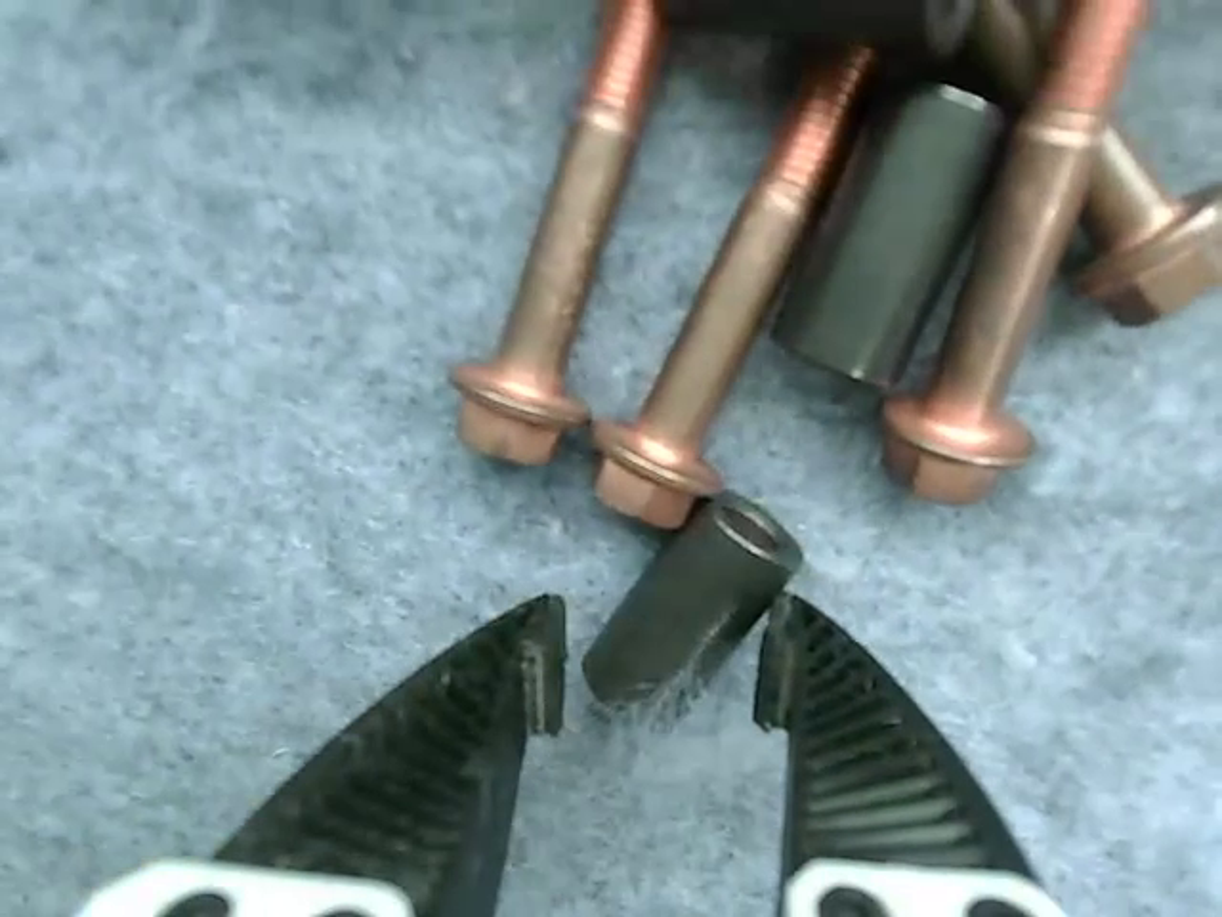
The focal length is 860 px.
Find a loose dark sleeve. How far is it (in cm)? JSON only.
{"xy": [692, 598], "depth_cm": 11.3}
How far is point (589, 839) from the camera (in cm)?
15.0
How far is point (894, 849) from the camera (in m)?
0.080
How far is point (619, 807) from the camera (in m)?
0.147
